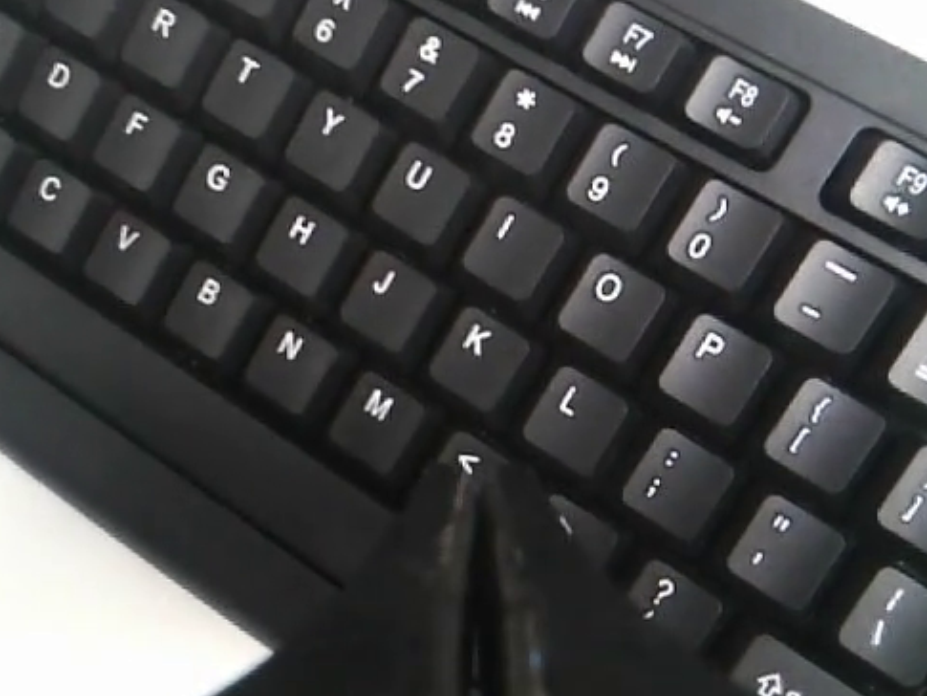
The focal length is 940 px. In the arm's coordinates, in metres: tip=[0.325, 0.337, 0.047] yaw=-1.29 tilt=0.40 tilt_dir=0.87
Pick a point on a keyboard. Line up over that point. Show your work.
Keyboard: pixel (266, 211)
Where the gripper would land: (525, 514)
Gap right in the picture ≈ -0.049 m
Gap up in the picture ≈ 0.051 m
Picture right, in the arm's axes = (cos(yaw), sin(yaw)) = (cos(-1.29), sin(-1.29)) = (0.277, -0.961)
Picture up, in the arm's axes = (-sin(yaw), cos(yaw)) = (0.961, 0.277)
Move = gap right * picture right + gap up * picture up = -0.049 * (0.277, -0.961) + 0.051 * (0.961, 0.277) = (0.035, 0.061) m
Goal = tip + move = (0.325, 0.337) + (0.035, 0.061) = (0.360, 0.398) m
Distance to move = sqrt(0.035^2 + 0.061^2) = 0.070 m
Lined up before moving (within 0.02 m)? 0.070 >= 0.02, so no
